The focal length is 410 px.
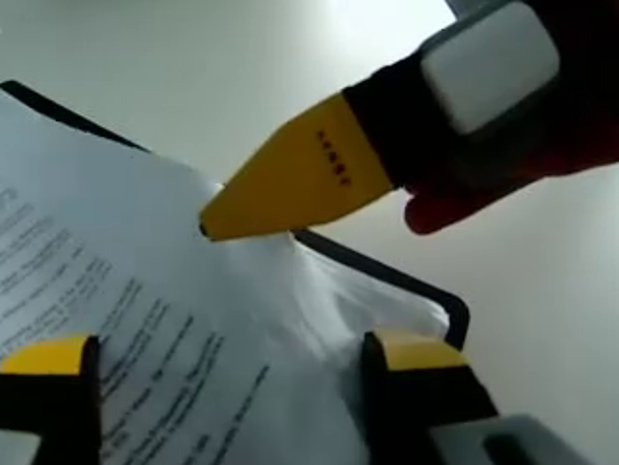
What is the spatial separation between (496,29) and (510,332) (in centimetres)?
12.3

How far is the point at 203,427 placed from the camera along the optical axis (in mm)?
108

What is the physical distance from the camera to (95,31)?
0.926ft

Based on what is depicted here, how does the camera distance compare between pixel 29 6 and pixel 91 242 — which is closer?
pixel 91 242

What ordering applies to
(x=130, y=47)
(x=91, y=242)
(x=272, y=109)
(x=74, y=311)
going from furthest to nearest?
(x=130, y=47)
(x=272, y=109)
(x=91, y=242)
(x=74, y=311)

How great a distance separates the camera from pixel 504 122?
0.094 meters

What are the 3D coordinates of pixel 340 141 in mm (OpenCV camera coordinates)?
(8, -23, 101)

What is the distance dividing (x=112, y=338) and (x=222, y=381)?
0.039 m

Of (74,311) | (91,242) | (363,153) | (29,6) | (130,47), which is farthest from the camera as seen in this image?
(29,6)

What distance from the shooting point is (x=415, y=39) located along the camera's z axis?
0.344 m

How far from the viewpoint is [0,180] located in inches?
6.05

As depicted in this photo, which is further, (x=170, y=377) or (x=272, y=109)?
(x=272, y=109)

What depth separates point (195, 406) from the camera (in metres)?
0.111

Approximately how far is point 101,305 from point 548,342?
0.595 ft

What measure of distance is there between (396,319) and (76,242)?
12.5cm

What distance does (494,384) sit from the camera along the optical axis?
0.460ft

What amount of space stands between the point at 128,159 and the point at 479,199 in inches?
6.12

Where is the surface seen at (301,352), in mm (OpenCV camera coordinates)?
(-1, 38, 127)

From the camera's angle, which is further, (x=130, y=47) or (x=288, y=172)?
(x=130, y=47)

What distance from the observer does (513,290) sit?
0.171m

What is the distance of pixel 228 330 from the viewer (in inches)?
5.08

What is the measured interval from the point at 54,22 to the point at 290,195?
13.81 inches

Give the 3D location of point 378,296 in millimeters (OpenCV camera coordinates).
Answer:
(27, 24, 152)
